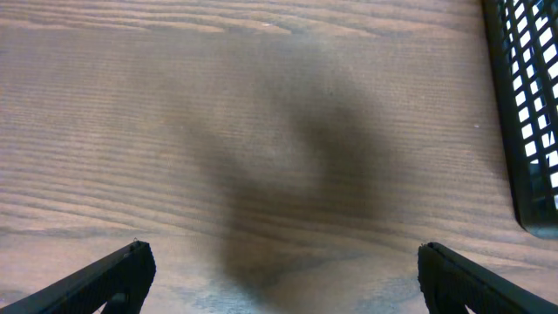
Operator: From this vantage point, how far off is the surface at (394, 70)?
Robot: approximately 0.232 metres
Operator: I want to know how far the surface at (8, 146) is from the surface at (394, 70).
Robot: approximately 0.328 metres
Operator: Which of the surface at (8, 146) and the surface at (335, 221) is at the front, depth-wise?
Robot: the surface at (335, 221)
Operator: Is the surface at (526, 215) less than 0.1 metres away from where the picture was taken? Answer yes or no.
Robot: no
